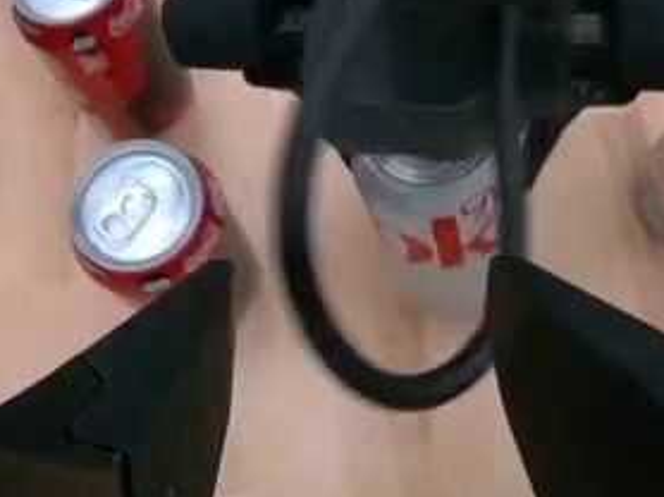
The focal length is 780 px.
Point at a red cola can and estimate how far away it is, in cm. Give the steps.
Pixel: (151, 221)
Opposite edges: (70, 225), (229, 213)
Size in the image = √((229 − 70)² + (225 − 213)²) = 159 px
Real size ≈ 6.2 cm
Distance = focal length × real size ÷ size in the image = 780 × 6.2 ÷ 159 = 30.4 cm
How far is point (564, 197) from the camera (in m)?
0.42
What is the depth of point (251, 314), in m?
0.41
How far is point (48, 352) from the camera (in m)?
0.41
